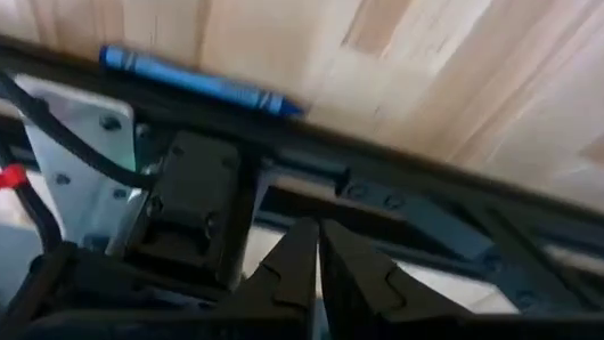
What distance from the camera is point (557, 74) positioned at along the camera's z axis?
15.5 centimetres

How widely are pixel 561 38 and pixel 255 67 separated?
120 mm

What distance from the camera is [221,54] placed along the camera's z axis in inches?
6.18

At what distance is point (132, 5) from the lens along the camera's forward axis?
0.466 feet

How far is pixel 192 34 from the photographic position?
0.151 m

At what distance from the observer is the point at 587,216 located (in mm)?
211

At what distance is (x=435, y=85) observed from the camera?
16.2 cm

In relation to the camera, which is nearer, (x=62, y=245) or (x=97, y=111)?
(x=62, y=245)

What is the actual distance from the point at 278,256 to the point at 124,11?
0.124 m

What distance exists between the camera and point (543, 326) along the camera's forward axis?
0.036 meters

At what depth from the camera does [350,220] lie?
221 mm

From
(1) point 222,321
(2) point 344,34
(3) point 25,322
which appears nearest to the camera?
(1) point 222,321

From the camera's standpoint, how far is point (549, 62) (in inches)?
5.94

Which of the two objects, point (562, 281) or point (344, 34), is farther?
point (562, 281)

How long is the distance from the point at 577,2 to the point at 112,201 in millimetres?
226

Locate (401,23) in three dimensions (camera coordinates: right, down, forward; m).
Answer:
(0.038, -0.056, 0.142)

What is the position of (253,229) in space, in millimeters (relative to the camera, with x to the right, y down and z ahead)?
(-35, 43, 265)

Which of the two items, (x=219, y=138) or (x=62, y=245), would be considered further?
(x=219, y=138)

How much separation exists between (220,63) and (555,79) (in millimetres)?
141

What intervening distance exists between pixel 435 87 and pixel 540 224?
0.100 m

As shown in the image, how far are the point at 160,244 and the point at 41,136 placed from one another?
0.091 metres

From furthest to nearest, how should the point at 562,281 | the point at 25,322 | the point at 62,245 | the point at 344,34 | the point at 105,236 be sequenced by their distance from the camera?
the point at 105,236
the point at 562,281
the point at 344,34
the point at 62,245
the point at 25,322

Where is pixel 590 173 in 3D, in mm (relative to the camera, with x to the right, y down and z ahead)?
(150, 2, 198)
